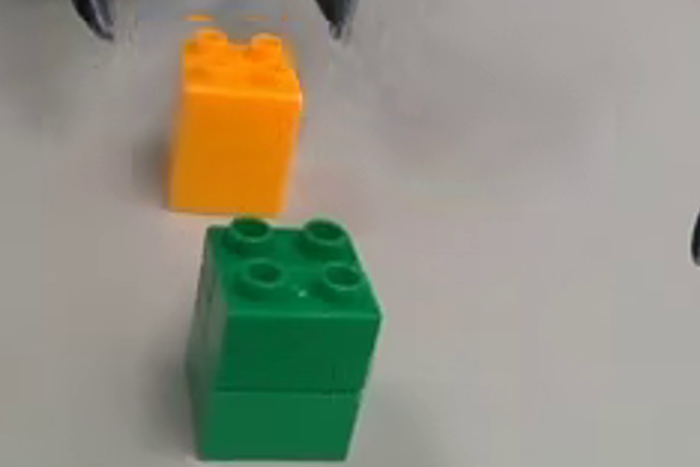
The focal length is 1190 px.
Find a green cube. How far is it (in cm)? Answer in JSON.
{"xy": [282, 306], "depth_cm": 21.4}
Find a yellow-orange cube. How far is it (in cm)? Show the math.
Position in the image: (237, 127)
Opposite edges: (177, 119), (296, 131)
Apparent span = √((296 - 177)² + (131 - 119)²) = 120 px
True span ≈ 3.0 cm
Depth = focal length · true span / apparent span = 1190 · 3.0 / 120 = 29.8 cm
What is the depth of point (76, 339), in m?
0.256
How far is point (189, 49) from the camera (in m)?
0.304
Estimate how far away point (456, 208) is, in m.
0.329
